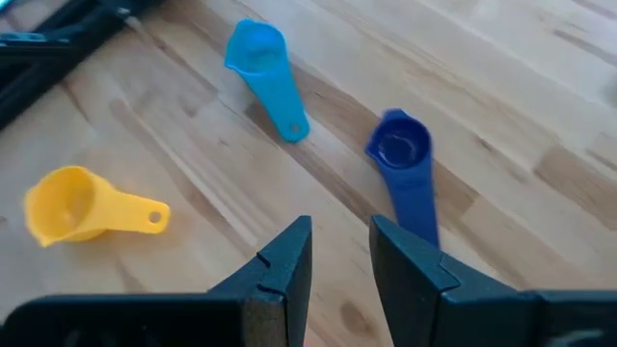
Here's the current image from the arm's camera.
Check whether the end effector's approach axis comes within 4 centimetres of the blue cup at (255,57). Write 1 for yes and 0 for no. 0
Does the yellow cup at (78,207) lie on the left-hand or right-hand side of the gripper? left
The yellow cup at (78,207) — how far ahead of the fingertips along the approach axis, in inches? 7.5
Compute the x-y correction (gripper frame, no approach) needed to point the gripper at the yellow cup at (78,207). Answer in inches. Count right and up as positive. (-10.0, -3.5)
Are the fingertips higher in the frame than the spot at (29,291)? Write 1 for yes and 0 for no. 1
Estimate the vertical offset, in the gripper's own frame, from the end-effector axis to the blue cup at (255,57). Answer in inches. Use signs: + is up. 2.2
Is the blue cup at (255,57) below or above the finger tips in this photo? above
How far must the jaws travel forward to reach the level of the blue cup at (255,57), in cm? 27.3
